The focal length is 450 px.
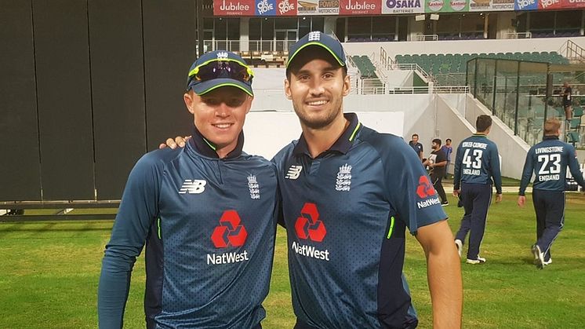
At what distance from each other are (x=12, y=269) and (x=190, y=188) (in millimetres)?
5838

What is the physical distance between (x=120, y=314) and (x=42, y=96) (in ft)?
23.9

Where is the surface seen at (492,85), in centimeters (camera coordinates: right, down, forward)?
(829, -326, 1875)

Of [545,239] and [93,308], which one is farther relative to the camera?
[545,239]

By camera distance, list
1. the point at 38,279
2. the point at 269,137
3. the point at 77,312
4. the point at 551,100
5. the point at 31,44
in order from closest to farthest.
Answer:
the point at 77,312, the point at 38,279, the point at 31,44, the point at 269,137, the point at 551,100

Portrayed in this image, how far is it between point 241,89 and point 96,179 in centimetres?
697

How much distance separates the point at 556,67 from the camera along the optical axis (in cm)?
2166

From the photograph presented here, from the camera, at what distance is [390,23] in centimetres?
3403

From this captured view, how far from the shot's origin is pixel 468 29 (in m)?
33.9

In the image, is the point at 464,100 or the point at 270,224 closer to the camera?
the point at 270,224

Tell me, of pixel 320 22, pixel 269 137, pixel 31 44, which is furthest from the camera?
pixel 320 22

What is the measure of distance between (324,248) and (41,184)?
25.0 ft

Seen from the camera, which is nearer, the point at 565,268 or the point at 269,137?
the point at 565,268

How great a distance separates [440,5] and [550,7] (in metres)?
7.43

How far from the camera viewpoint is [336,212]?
1968 mm

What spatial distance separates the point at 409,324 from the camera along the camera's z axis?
2.00 m

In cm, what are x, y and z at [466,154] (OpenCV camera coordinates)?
(267, -16, 693)

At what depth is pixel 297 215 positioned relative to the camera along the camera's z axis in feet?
6.76

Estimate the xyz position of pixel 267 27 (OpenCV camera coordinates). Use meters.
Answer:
(-1.87, -10.38, 34.16)

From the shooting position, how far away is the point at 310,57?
201cm

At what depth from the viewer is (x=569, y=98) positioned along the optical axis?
18.9m

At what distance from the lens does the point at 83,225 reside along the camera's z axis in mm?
9422

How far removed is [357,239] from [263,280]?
19.2 inches
